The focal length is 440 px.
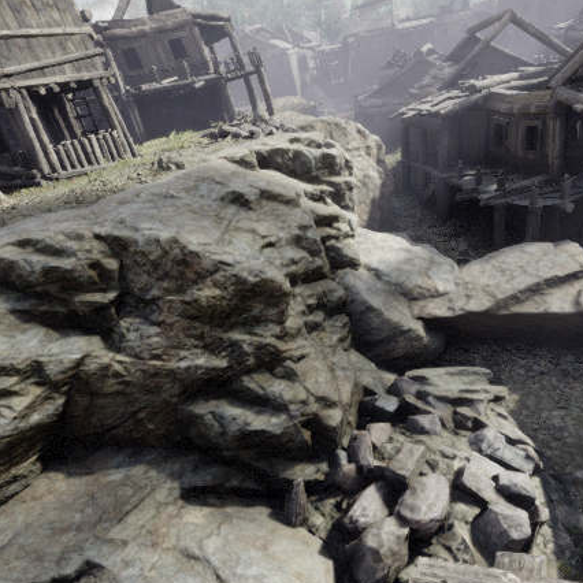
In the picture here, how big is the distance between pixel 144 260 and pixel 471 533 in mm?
7915

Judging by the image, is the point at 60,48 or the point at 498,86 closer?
the point at 60,48

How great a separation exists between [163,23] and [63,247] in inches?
780

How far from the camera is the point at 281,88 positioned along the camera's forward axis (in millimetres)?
58156

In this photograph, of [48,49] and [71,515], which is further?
[48,49]

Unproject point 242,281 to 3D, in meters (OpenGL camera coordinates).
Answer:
(-0.94, 0.18, -8.79)

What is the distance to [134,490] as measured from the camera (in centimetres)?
837

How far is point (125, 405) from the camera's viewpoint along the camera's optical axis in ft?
28.3

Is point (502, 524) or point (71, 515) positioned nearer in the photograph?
point (502, 524)

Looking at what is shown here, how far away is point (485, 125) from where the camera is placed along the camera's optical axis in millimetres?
20457

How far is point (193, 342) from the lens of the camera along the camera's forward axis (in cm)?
869

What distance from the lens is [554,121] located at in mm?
15995

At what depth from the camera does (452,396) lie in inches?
410

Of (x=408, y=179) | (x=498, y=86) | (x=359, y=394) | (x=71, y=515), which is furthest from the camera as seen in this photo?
(x=408, y=179)

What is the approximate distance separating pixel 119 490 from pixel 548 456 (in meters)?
9.02

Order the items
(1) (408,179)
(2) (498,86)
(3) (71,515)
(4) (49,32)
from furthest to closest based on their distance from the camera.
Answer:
(1) (408,179)
(2) (498,86)
(4) (49,32)
(3) (71,515)

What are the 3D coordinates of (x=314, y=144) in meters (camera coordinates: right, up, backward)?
(0.85, 5.19, -15.85)

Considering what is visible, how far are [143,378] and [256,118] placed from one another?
49.1 ft

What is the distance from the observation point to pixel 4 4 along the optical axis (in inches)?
538

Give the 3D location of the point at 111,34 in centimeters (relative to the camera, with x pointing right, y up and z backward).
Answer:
(-871, 1247, -2268)

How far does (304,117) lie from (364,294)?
1230 cm

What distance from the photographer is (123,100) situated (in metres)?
21.6

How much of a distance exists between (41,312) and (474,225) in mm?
18170
